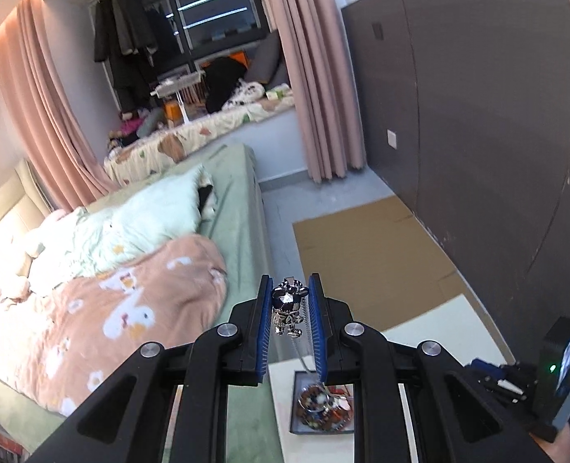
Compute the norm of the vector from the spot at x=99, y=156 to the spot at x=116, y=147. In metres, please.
0.17 meters.

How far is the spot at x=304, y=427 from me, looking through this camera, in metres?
0.33 meters.

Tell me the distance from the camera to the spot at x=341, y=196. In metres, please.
1.65 meters.

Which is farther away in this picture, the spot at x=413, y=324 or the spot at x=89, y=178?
The spot at x=89, y=178.

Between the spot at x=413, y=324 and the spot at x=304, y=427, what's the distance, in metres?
0.29 meters.

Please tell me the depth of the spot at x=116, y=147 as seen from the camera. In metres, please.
1.70 meters.

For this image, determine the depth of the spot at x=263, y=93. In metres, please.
1.60 meters.

